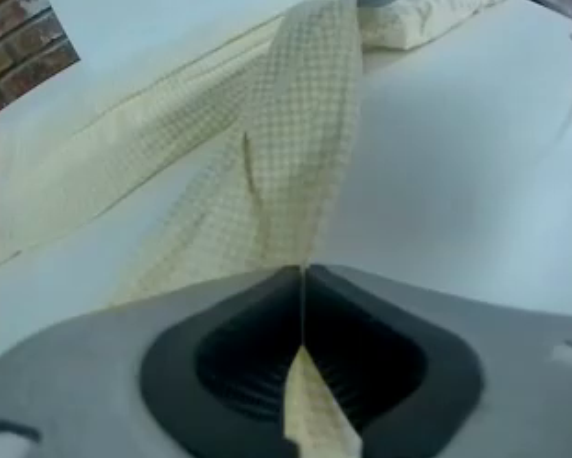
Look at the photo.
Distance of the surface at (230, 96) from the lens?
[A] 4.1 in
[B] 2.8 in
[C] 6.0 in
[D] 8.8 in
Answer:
[D] 8.8 in
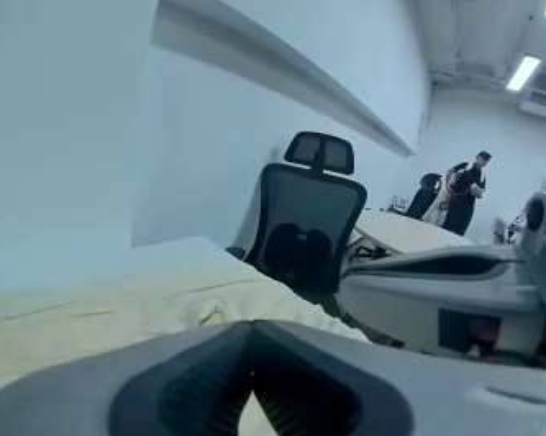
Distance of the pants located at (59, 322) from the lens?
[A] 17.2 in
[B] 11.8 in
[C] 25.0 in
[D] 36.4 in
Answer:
[B] 11.8 in
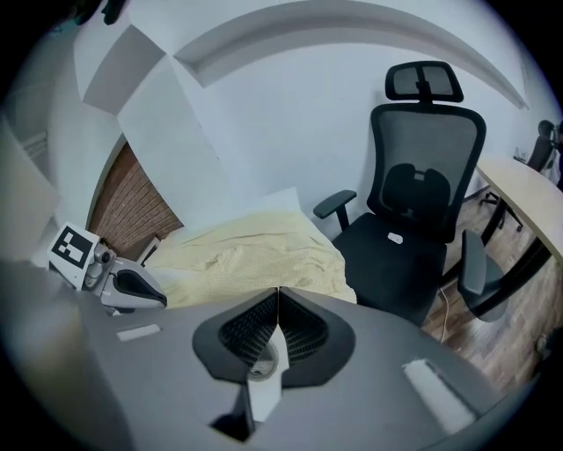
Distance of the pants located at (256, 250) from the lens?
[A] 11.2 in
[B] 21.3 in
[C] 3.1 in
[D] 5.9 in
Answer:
[A] 11.2 in
